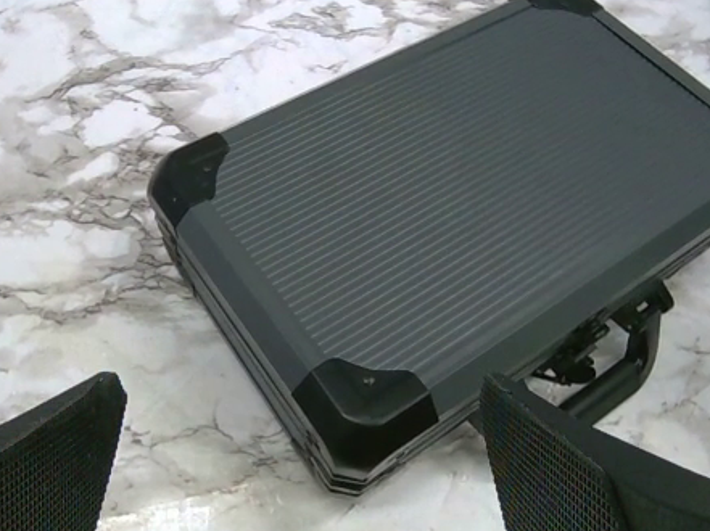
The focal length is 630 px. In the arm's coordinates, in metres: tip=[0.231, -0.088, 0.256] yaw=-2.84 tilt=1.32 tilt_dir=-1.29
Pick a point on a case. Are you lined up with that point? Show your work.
Case: pixel (443, 219)
Spot straight below the gripper: (280, 521)
Gap right in the picture ≈ 0.080 m
Gap up in the picture ≈ 0.144 m
Picture right, in the arm's axes = (cos(yaw), sin(yaw)) = (cos(-2.84), sin(-2.84)) = (-0.955, -0.297)
Picture up, in the arm's axes = (-sin(yaw), cos(yaw)) = (0.297, -0.955)
Move = gap right × picture right + gap up × picture up = 0.080 × (-0.955, -0.297) + 0.144 × (0.297, -0.955) = (-0.034, -0.161) m
New position = tip + move = (0.231, -0.088) + (-0.034, -0.161) = (0.197, -0.249) m
Distance to move = √((-0.034)² + (-0.161)²) = 0.165 m
Lined up (within 0.02 m)? 0.165 ≥ 0.02, so no
